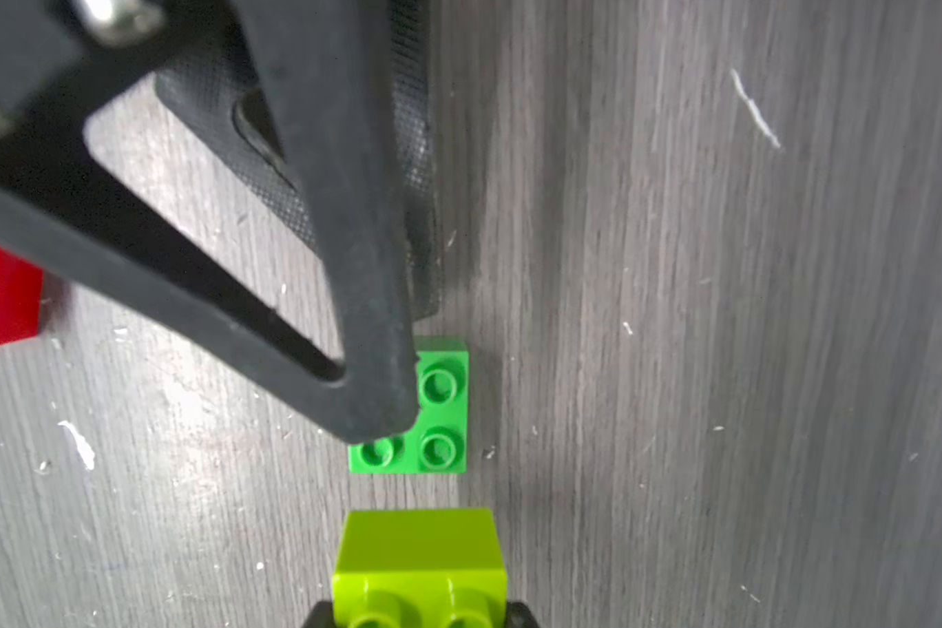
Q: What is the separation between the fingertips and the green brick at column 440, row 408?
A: 1.8 in.
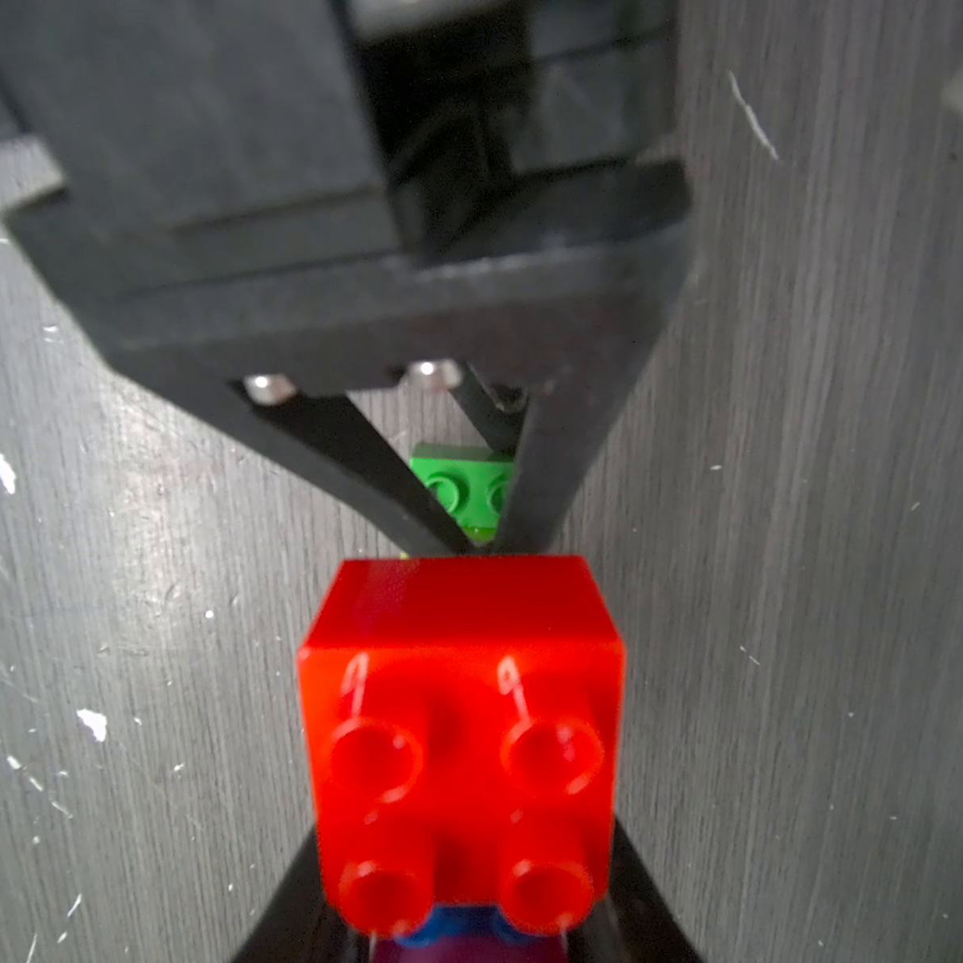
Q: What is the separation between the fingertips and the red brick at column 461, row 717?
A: 1.9 in.
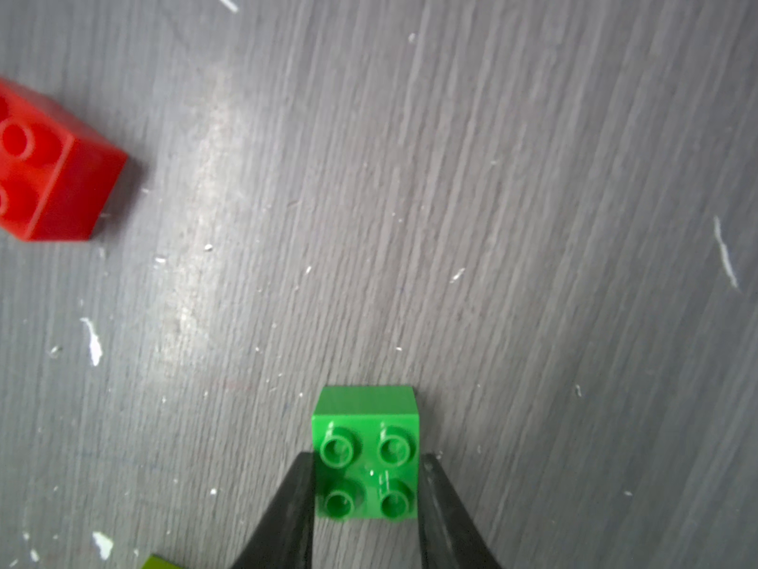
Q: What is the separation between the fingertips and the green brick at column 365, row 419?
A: 0.7 in.
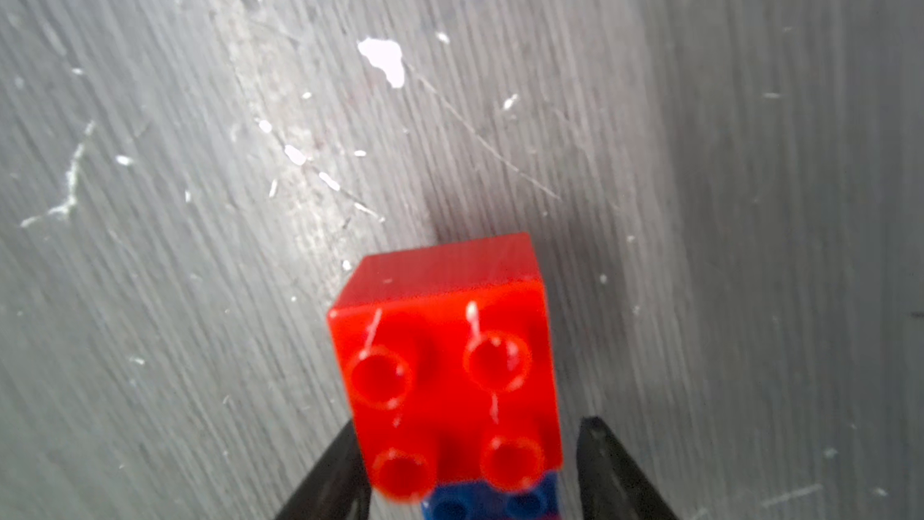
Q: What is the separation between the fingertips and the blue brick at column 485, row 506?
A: 0.5 in.
